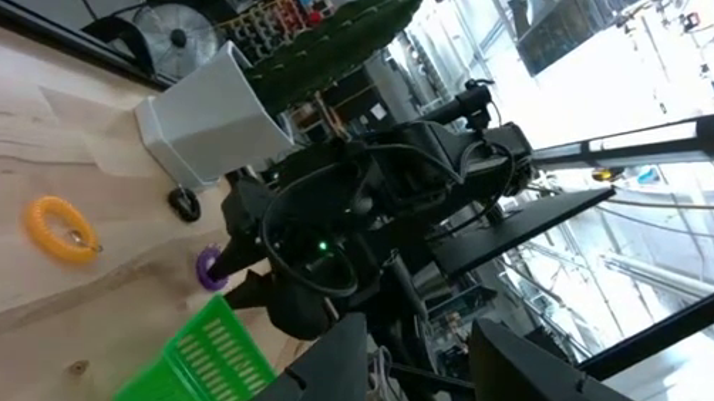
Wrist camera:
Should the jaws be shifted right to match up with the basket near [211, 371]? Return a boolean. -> False
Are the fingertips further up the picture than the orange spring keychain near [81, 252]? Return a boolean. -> False.
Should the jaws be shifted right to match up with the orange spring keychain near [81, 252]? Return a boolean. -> False
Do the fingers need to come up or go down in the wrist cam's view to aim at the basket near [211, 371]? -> I'd say down.
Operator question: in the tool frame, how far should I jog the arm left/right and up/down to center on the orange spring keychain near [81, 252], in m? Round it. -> Move the gripper 0.24 m left and 0.06 m down.
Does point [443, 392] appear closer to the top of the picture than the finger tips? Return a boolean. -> False.
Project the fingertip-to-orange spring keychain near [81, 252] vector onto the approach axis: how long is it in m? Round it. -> About 0.22 m, forward only.
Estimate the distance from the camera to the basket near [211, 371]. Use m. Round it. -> It's 0.39 m away.
